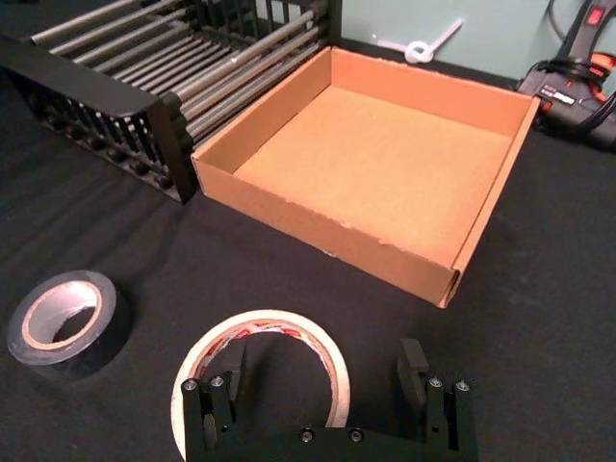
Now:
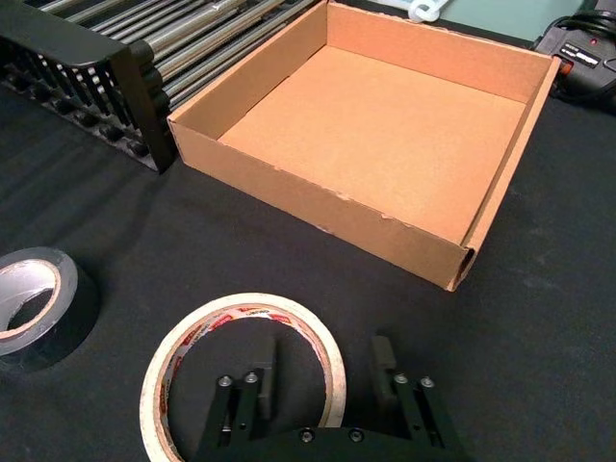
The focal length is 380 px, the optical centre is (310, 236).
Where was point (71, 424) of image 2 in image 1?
[111, 425]
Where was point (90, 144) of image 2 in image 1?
[120, 178]
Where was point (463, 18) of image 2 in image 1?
[455, 58]
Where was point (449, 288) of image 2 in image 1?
[441, 305]
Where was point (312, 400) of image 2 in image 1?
[321, 405]
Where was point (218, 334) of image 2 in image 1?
[236, 346]
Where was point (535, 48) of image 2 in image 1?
[518, 89]
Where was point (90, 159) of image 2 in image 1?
[121, 191]
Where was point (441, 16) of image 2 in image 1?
[435, 57]
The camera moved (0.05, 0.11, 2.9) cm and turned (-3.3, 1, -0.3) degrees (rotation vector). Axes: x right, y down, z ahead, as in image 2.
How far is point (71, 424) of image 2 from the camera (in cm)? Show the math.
Same point in image 1: (111, 425)
Lens distortion: small
Without the rotation = (111, 425) rotated by (3.3, -1, 0.3) degrees = (107, 399)
Parallax in x = 107 - 71 = 36 px
Pixels from centre = 107 - 310 = -203 px
Depth = (focal length × move right - pixels from centre × move ahead) / parallax = (380 × 0.05 - (-203) × 2.9) / 36 = (19 - (-588.7)) / 36 = 607.7 / 36 = 16.9 cm
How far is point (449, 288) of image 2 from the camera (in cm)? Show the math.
Same point in image 1: (441, 305)
Lens distortion: small
Without the rotation = (441, 305) rotated by (3.3, -1, 0.3) degrees = (432, 283)
Parallax in x = 432 - 449 = -17 px
Pixels from centre = 432 - 310 = 122 px
Depth = (focal length × move right - pixels from centre × move ahead) / parallax = (380 × 0.05 - 122 × 2.9) / (-17) = (19 - 353.8) / (-17) = -334.8 / (-17) = 19.7 cm
